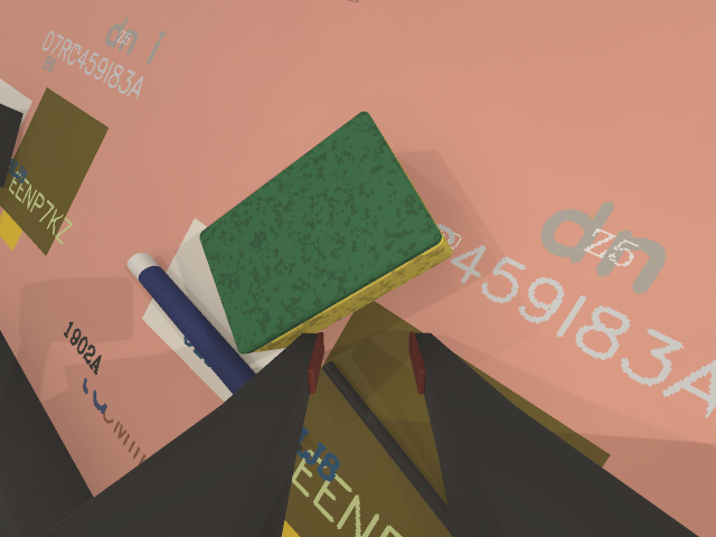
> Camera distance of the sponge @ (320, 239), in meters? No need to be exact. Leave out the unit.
0.12
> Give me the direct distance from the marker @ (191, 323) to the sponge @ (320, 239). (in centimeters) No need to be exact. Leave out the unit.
9
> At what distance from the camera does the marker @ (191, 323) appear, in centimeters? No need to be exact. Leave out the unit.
17
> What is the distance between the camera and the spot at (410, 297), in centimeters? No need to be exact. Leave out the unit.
14
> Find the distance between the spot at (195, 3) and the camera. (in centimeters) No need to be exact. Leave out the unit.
22
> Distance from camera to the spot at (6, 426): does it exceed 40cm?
No.
